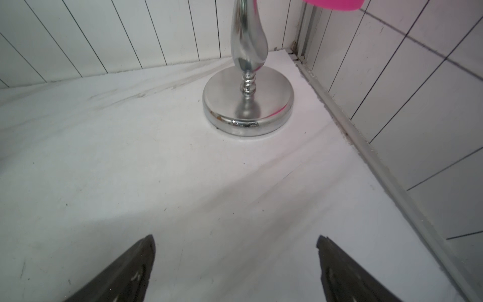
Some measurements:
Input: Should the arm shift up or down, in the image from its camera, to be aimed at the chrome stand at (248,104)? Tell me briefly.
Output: Move the hand up.
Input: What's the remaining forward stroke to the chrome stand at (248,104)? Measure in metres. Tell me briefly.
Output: 0.191 metres along the approach axis.
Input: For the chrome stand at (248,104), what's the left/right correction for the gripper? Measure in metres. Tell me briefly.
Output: That's 0.019 metres right.
